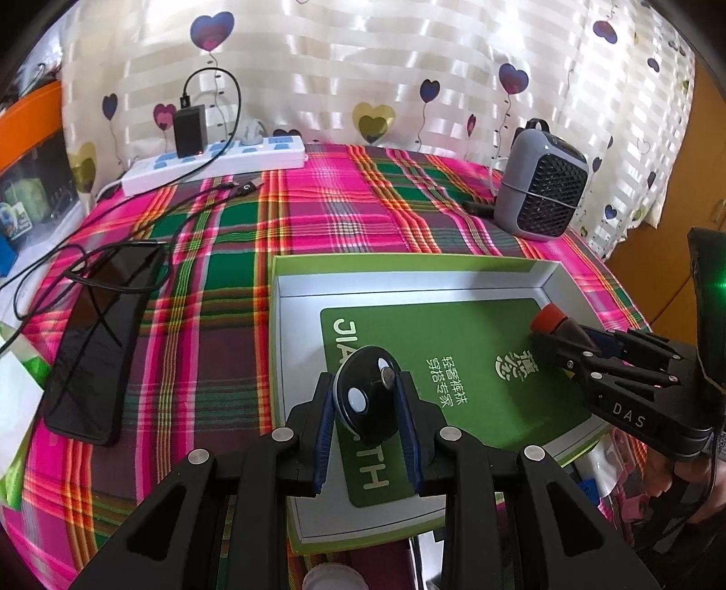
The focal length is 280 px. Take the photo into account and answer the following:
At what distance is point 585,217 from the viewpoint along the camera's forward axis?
664mm

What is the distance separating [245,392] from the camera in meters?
0.133

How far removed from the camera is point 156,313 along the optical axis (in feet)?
0.499

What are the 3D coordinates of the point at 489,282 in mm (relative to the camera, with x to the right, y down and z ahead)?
(101, -21, 206)

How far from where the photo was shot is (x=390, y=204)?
283 mm

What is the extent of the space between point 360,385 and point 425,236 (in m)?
0.181

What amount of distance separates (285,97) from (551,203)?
38.4cm

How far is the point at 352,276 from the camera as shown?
6.86 inches

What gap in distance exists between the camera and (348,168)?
335 millimetres

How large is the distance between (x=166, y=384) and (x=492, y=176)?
0.554 metres

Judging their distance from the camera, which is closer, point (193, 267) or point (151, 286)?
point (151, 286)

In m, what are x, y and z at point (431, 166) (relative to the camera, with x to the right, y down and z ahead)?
(0.110, -0.226, 0.396)

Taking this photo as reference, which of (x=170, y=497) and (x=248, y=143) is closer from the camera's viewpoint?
(x=170, y=497)

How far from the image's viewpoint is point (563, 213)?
0.834 feet

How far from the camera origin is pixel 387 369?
12.1 cm

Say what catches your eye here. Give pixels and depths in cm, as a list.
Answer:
- shallow green-and-silver cardboard box (408, 277): 18.4 cm
- black oval key fob (366, 400): 11.2 cm

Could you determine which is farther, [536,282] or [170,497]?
[536,282]

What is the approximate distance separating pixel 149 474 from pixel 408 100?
53.0 cm
